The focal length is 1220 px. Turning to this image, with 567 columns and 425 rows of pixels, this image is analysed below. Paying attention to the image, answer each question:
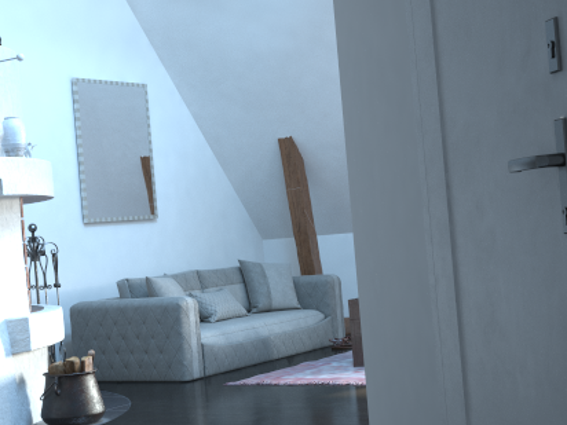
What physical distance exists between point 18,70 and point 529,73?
5765 millimetres

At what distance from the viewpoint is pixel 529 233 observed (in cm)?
251

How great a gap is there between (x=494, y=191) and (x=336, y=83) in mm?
7799

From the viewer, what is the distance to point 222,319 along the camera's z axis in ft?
32.3

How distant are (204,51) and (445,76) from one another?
26.0 feet

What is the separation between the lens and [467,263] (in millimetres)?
2862

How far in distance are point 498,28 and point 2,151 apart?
5175mm

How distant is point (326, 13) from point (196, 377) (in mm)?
3172

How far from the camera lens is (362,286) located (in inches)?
146

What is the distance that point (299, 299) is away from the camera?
10.7 m

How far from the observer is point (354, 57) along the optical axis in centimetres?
362

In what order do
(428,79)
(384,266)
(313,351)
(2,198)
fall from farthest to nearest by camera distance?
(313,351) > (2,198) > (384,266) > (428,79)

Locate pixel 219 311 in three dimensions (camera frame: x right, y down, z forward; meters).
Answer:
(-0.52, 0.80, 9.79)

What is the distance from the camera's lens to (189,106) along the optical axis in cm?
1121

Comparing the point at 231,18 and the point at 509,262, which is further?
the point at 231,18

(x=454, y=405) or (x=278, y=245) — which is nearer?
(x=454, y=405)

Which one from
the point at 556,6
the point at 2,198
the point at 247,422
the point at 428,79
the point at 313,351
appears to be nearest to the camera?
the point at 556,6

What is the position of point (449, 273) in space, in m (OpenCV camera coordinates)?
(0.40, 0.15, 2.96)

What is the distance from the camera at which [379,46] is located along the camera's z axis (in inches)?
133

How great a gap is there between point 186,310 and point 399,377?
5.45 metres

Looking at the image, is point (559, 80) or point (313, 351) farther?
point (313, 351)

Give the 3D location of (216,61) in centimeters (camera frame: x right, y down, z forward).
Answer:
(-59, -133, 1069)

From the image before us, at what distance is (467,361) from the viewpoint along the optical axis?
2914mm
